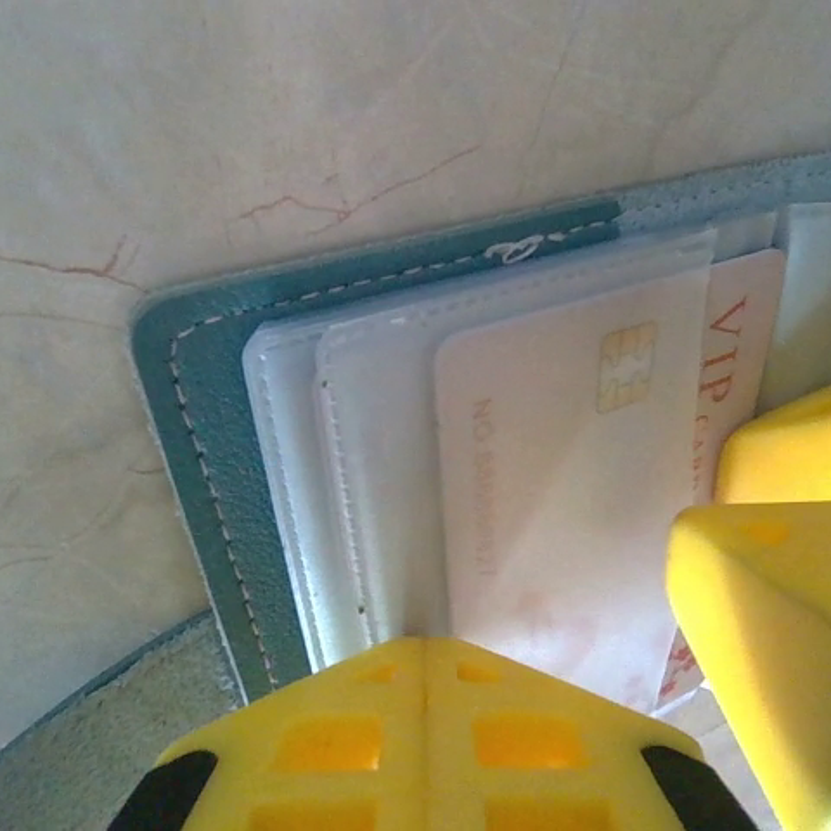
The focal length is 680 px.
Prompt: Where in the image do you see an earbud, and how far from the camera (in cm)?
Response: No earbud in view, so I can't say.

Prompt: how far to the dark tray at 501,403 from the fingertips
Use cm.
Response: This image doesn't seem to have a dark tray in it.

Prompt: Along the tool's pointing axis, how far past the tip is the white credit card at 568,470, in cm?
Response: around 0.9 cm

Prompt: Locate the teal card holder and estimate the distance from the camera (cm).
Response: 206,450, 7.2 cm

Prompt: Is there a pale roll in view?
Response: nope

